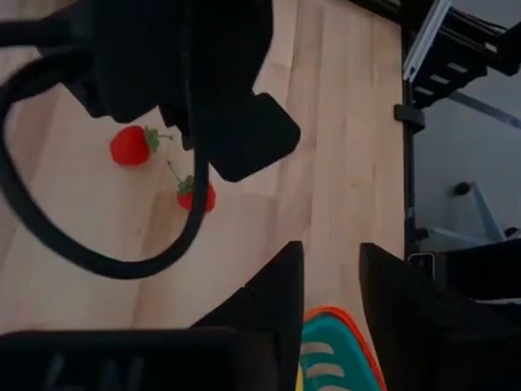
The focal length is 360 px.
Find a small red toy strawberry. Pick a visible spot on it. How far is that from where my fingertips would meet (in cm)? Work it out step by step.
Where the fingertips would meet: at (332, 262), depth ≈ 11.0 cm
Small red toy strawberry: at (135, 142), depth ≈ 35.3 cm
Ahead = object depth - fingertip depth = 35.3 - 11.0 = 24.3 cm
Right of the fingertips ≈ -17.4 cm
Down from the fingertips ≈ -7.7 cm
Total distance = √(ahead² + right² + down²) = √(24.3² + (-17.4)² + (-7.7)²) = 30.9 cm
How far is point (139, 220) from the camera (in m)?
0.369
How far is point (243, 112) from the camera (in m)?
0.221
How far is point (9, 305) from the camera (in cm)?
30.7
